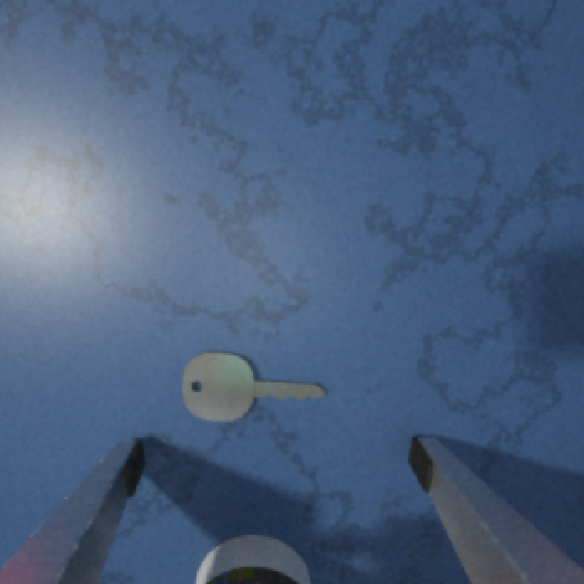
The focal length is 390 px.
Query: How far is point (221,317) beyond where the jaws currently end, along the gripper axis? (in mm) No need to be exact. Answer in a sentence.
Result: Counting only the direction the gripper points, point (221,317) is ahead of the jaw tips by 11 millimetres.
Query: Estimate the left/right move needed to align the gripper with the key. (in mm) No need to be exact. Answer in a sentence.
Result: To be in line with the key, the fingertips should slide 16 millimetres left.
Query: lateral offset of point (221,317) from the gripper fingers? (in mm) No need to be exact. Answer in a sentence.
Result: Lining my fingers up with point (221,317) takes a sideways move of 19 millimetres left.
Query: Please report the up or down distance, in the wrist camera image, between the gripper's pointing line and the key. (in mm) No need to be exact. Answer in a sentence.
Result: The up/down move of the end effector in its own frame that lines it up with the key is 24 millimetres up.
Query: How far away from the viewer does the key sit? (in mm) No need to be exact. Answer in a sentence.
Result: The key has a depth from the camera of 137 millimetres.
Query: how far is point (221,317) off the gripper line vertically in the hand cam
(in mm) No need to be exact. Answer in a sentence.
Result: The end-effector-frame vertical offset from the gripper line to point (221,317) comes out to 48 millimetres up.
